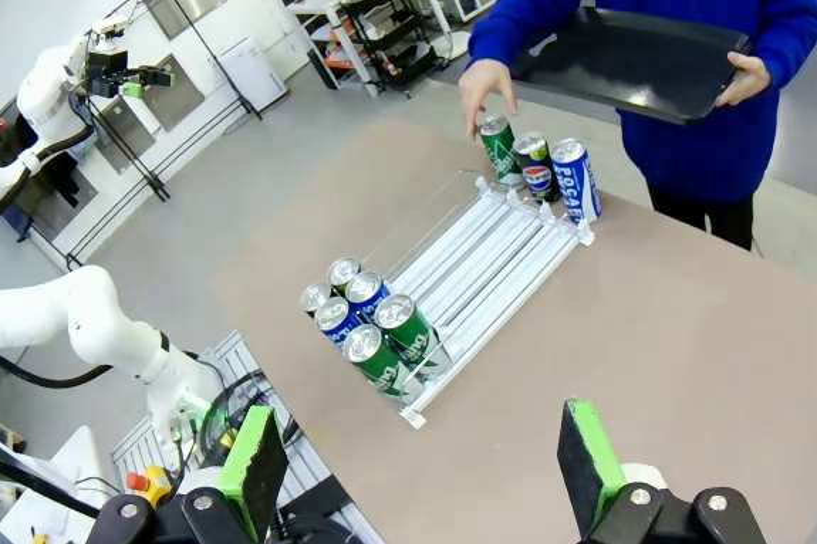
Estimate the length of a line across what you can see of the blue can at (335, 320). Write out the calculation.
Real size: about 4.8 cm
Endpoints: (324, 333), (348, 306)
Size in the image = sqrt((348 - 324)^2 + (333 - 306)^2) = 36 px
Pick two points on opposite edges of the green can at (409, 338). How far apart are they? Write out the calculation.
Real size: about 5.2 cm
Endpoints: (397, 347), (430, 324)
Size in the image = sqrt((430 - 397)^2 + (347 - 324)^2) = 40 px
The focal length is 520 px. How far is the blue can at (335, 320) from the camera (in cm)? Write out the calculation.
Distance from the camera = focal length * real size / size in the image = 520 * 4.8 / 36 = 69.3 cm
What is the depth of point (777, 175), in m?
1.74
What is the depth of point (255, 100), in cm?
396.4
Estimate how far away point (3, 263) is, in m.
3.32
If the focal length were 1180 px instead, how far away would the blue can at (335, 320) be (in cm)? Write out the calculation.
Distance from the camera = focal length * real size / size in the image = 1180 * 4.8 / 36 = 157.3 cm
